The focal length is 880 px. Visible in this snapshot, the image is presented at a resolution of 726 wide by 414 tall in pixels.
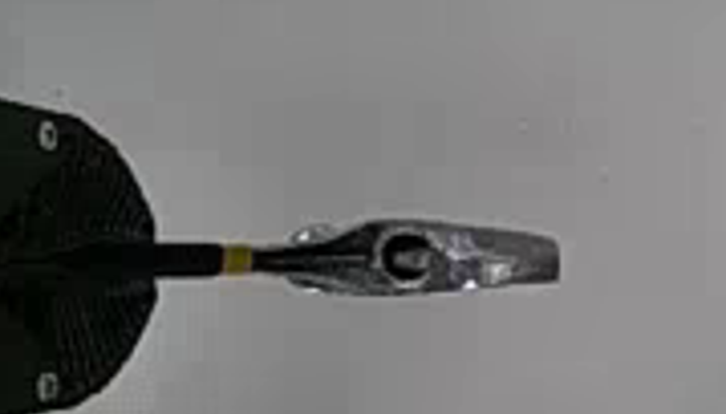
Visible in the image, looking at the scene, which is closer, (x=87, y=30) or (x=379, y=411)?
(x=87, y=30)

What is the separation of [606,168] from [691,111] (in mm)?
35

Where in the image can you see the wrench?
[464, 261]

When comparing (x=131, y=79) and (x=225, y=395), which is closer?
(x=131, y=79)

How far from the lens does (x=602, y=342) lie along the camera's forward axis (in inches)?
14.29

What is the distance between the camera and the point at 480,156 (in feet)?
0.99

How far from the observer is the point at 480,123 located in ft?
0.96

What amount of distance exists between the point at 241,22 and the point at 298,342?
12.9cm

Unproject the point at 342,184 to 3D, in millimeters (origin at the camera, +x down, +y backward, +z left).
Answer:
(-7, -299, 6)

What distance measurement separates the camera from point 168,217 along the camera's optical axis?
29.6 cm

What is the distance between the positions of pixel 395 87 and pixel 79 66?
9.4cm

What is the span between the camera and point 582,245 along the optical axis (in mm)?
331

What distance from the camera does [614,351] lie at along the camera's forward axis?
36.8 cm

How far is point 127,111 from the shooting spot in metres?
0.27

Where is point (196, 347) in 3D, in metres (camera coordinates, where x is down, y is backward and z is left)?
(0.052, -0.329, 0.061)

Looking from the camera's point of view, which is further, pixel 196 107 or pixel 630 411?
pixel 630 411

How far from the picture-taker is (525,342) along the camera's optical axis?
1.166ft

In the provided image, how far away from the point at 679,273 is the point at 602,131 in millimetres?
83
